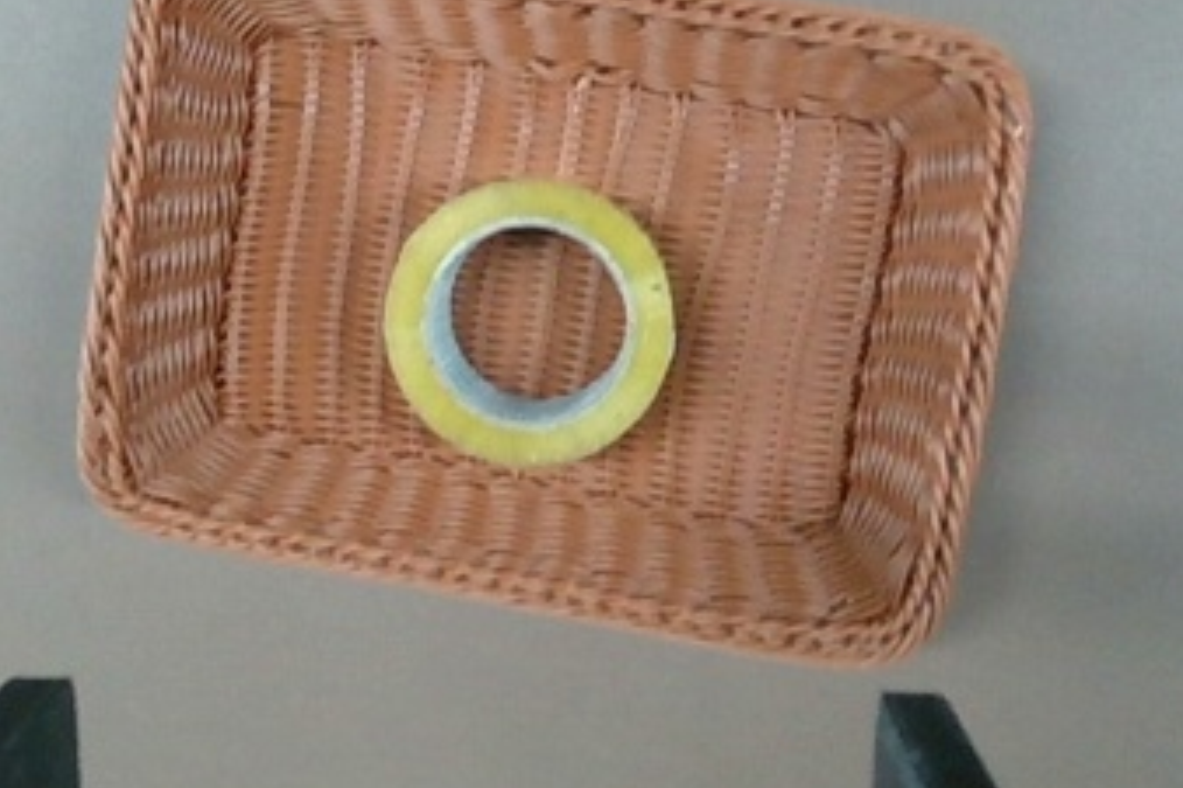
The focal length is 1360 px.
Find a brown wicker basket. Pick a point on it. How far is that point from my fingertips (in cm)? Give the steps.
Where the fingertips would meet: at (478, 766), depth ≈ 16.4 cm
Brown wicker basket: at (820, 166), depth ≈ 56.8 cm
Ahead = object depth - fingertip depth = 56.8 - 16.4 = 40.4 cm
Right of the fingertips ≈ 11.8 cm
Down from the fingertips ≈ -9.9 cm
Distance = √(ahead² + right² + down²) = √(40.4² + 11.8² + (-9.9)²) = 43.2 cm
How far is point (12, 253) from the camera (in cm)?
59.3
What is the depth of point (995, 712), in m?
0.574
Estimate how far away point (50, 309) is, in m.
0.593
